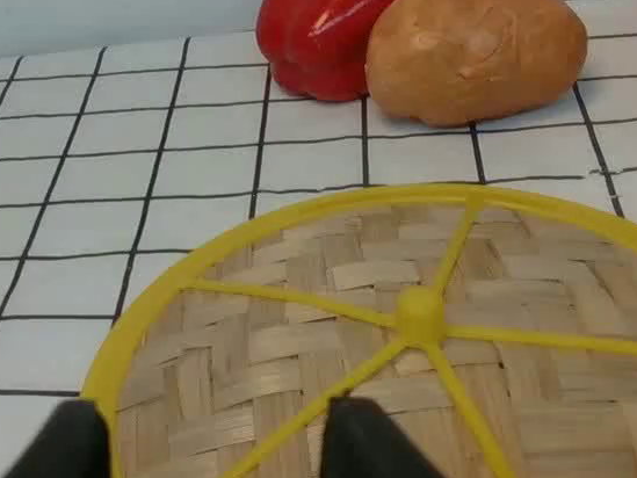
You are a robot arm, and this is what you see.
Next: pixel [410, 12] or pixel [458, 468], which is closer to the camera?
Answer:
Pixel [458, 468]
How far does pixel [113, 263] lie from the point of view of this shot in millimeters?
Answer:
410mm
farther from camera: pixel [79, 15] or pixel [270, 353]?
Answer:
Pixel [79, 15]
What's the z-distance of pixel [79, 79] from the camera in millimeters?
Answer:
540mm
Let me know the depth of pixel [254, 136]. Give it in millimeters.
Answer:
477mm
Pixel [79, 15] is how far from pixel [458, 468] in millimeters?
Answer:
380mm
